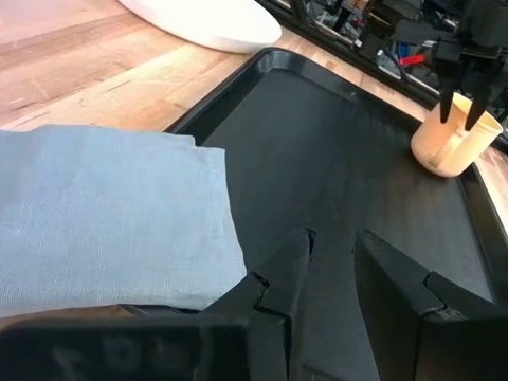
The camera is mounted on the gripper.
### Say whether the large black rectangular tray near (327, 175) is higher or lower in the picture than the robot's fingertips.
Higher

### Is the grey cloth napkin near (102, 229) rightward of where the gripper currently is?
No

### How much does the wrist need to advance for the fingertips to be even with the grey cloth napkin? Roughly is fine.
Approximately 69 millimetres

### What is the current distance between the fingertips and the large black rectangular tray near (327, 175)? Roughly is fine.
Approximately 239 millimetres

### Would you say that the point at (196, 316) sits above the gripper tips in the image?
No

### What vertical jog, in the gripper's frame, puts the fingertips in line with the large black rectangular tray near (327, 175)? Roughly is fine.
Down: 50 millimetres

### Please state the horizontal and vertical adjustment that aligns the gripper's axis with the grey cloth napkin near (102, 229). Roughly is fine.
Left: 120 millimetres; down: 27 millimetres

